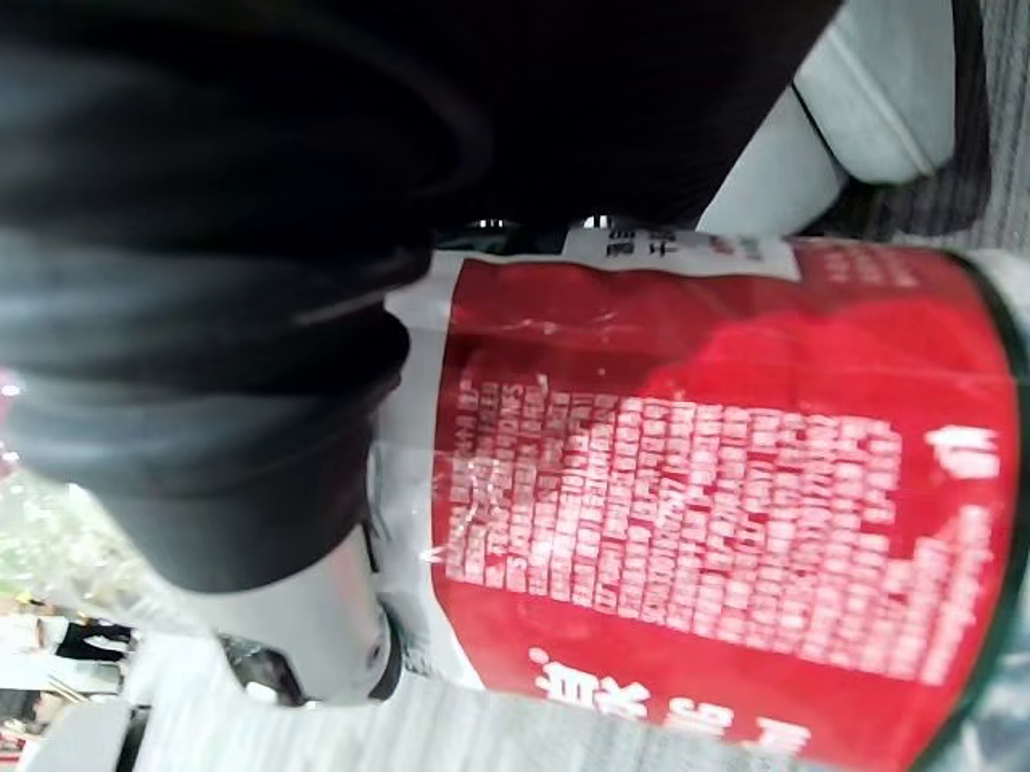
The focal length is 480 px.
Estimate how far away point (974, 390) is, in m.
0.06
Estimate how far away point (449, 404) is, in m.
0.07
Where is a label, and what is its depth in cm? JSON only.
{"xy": [710, 517], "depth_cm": 7.0}
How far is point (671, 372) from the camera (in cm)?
7.0
